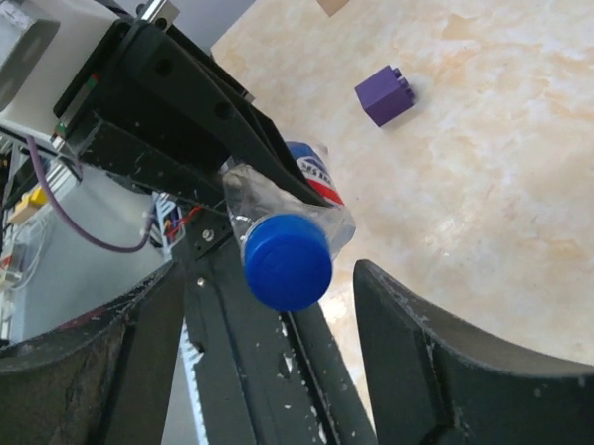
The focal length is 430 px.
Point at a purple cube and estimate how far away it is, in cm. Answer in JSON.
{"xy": [385, 92], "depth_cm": 38.2}
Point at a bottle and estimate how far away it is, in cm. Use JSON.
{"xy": [295, 233], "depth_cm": 13.8}
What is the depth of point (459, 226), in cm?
33.0
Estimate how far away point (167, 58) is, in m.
0.167
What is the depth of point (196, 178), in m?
0.198
